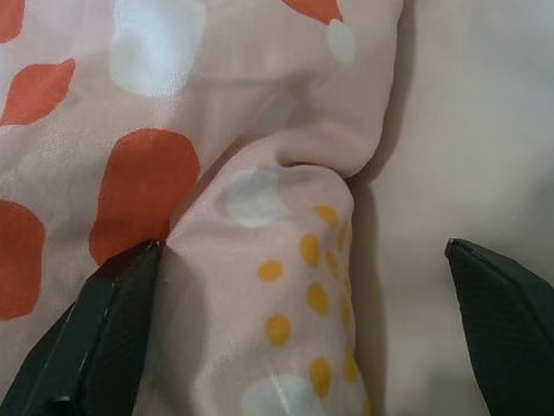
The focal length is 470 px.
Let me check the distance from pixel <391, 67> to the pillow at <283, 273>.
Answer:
approximately 8.0 cm
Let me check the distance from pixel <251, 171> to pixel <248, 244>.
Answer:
approximately 1.7 cm
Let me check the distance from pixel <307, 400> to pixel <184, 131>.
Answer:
approximately 6.2 cm
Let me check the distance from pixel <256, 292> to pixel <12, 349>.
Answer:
approximately 4.8 cm
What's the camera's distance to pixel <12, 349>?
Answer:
approximately 8.5 cm
